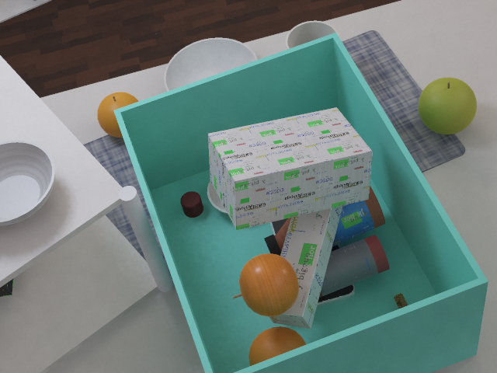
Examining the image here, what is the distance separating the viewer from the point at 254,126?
104.2 centimetres

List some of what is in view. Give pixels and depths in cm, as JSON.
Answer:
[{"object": "box", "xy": [289, 167], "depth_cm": 97.5}]

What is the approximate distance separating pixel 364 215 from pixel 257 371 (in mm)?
291

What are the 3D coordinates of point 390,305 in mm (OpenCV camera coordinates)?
(174, 145, 1094)

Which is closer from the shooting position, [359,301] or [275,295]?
[275,295]

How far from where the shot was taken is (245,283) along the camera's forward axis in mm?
970

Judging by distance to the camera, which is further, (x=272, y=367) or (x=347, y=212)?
(x=347, y=212)

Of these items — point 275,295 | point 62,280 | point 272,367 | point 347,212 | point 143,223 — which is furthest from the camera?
point 62,280

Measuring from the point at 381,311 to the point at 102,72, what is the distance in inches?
60.35

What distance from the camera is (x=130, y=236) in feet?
3.971

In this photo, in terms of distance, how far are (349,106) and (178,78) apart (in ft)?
0.985

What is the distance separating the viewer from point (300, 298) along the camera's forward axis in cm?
100.9

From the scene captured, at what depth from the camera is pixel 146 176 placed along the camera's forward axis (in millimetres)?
1223

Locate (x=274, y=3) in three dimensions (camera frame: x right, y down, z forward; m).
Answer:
(0.073, -0.513, 2.512)

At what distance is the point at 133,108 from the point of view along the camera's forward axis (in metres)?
1.117

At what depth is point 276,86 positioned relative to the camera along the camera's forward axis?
1.175 metres

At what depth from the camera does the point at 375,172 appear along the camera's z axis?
1175 mm

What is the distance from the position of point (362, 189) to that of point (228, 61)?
42.6 centimetres
